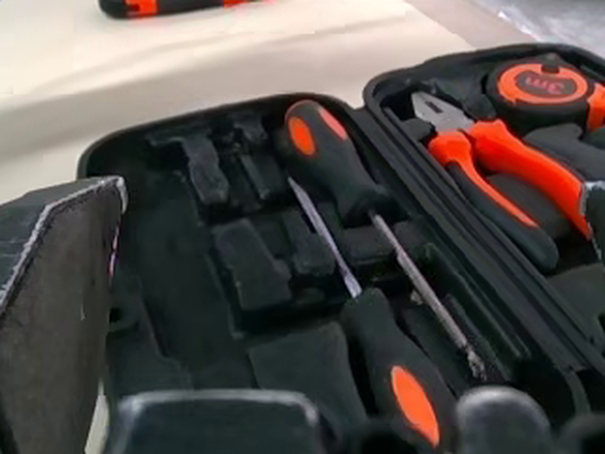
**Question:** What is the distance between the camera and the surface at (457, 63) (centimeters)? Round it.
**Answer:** 41 centimeters

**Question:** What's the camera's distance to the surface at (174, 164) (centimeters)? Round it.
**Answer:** 38 centimeters

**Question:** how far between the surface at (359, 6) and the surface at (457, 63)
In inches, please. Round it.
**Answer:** 7 inches

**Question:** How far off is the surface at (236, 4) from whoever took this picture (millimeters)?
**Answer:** 589 millimeters

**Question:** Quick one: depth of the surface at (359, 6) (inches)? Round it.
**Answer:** 22 inches

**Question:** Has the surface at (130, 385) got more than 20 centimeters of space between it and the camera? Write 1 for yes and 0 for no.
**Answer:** 1

